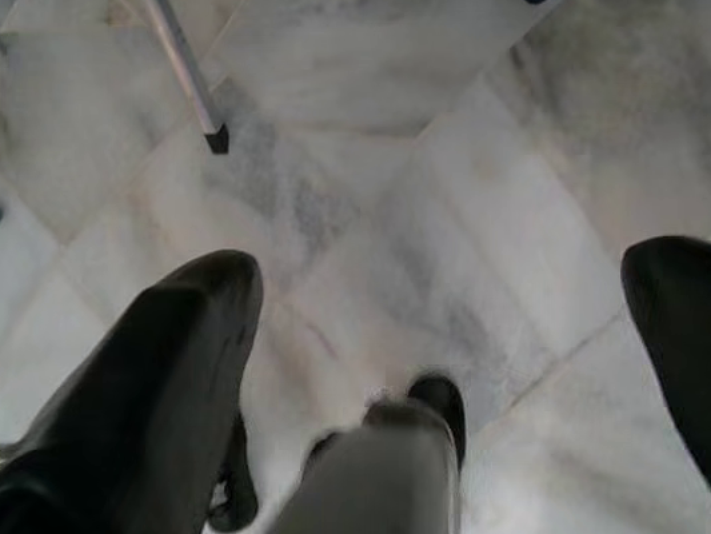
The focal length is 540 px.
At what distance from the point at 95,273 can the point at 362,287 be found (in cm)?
37.7

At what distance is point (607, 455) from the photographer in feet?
1.97

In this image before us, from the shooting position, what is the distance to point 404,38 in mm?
658

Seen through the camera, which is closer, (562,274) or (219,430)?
(219,430)

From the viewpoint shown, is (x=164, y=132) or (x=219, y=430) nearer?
(x=219, y=430)

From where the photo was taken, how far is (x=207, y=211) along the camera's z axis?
70.6 centimetres

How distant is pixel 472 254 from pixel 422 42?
0.886ft

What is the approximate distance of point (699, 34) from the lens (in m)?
0.59

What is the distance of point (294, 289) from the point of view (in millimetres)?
678

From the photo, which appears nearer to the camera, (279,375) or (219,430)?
(219,430)

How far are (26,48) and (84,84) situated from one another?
0.12 metres

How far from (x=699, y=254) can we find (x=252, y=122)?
2.191 ft

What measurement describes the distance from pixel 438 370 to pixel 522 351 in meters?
0.10

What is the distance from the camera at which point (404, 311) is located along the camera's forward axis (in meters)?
0.65

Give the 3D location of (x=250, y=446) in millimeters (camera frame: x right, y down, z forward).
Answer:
(-133, 226, 684)

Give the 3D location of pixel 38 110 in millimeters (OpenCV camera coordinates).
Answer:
(-463, -229, 776)

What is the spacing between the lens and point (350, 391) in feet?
2.16

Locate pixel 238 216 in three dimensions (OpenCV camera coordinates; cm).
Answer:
(-15.3, -6.6, 69.7)

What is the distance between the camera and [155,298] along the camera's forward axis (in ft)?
0.24

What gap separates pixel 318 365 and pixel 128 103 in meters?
0.45

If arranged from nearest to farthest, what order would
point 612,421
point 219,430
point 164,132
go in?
point 219,430 → point 612,421 → point 164,132

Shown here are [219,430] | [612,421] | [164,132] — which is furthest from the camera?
[164,132]

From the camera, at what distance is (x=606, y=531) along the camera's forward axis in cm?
59.9
